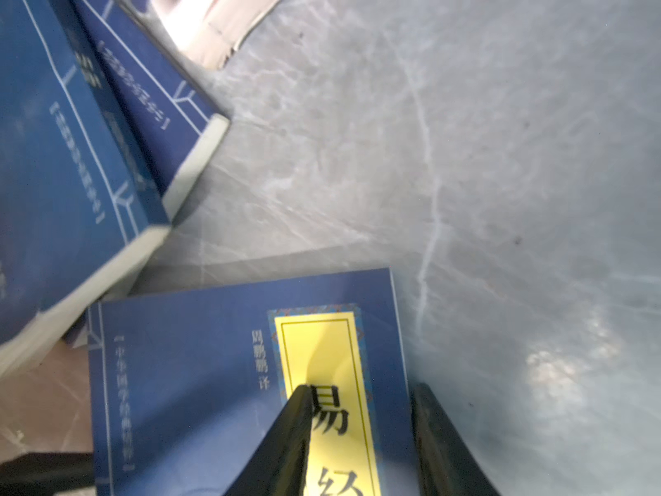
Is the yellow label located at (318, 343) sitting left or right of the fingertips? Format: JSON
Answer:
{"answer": "left"}
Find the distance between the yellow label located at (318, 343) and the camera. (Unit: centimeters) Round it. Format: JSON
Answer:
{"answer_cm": 9}
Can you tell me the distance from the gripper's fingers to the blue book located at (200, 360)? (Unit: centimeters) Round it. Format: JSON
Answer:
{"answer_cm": 6}
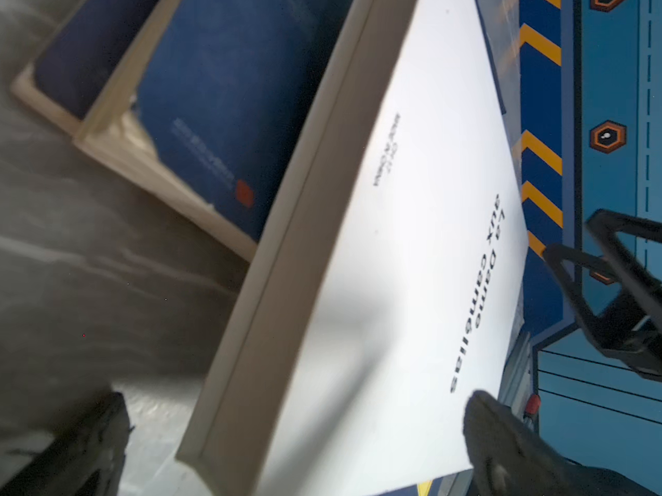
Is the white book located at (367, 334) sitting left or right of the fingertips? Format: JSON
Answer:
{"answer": "right"}
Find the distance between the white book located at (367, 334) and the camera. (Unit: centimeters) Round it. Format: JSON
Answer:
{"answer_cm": 10}
